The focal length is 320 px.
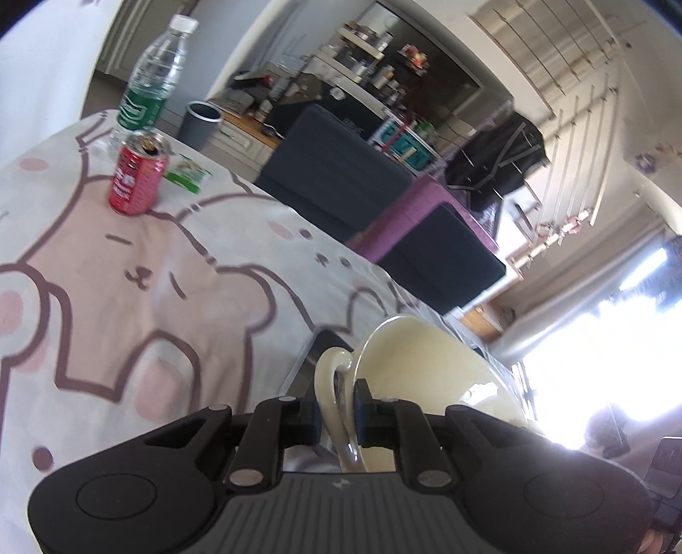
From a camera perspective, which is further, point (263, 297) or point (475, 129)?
point (475, 129)

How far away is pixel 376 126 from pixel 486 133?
27.24 inches

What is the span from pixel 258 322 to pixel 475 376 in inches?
10.48

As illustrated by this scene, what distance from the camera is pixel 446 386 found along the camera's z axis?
208 millimetres

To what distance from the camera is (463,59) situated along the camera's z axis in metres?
1.494

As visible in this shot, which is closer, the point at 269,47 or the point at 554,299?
the point at 269,47

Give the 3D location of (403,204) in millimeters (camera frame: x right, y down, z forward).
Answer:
(407, -683, 1928)

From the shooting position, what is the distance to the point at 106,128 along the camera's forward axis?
358 millimetres

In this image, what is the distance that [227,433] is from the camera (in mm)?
86

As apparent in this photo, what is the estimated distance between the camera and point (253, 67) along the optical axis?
175.8cm

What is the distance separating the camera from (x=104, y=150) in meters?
0.339

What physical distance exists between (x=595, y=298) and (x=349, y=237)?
2.652 meters

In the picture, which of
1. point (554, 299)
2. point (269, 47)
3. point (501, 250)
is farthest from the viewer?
point (554, 299)

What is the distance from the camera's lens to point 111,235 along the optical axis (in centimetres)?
29.9

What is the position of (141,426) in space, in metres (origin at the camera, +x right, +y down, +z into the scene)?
(-0.177, 0.103, 0.231)

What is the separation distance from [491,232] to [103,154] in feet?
7.729

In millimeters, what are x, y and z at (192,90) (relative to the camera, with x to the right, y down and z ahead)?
(-954, -1429, 1529)

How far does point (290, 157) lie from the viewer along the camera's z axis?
826mm

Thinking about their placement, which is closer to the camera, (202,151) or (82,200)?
(82,200)

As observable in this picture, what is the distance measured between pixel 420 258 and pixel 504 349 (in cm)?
221.7

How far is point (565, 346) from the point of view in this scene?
261.4cm

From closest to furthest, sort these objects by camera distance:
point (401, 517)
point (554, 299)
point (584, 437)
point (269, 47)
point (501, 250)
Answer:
point (401, 517), point (584, 437), point (269, 47), point (501, 250), point (554, 299)

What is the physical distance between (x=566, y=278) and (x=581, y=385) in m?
1.090
